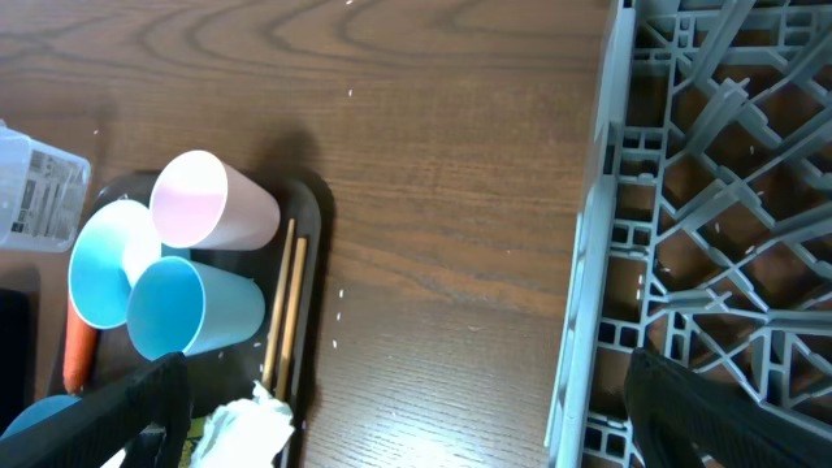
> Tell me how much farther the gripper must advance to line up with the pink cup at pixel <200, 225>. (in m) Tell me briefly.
0.235 metres ahead.
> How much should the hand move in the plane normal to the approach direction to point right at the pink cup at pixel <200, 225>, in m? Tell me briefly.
It's 0.170 metres left and 0.064 metres down.
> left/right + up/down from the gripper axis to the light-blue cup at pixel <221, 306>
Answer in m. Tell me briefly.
It's 0.146 metres left and 0.112 metres down.
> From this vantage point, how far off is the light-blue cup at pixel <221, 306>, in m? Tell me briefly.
About 0.319 metres from the camera.
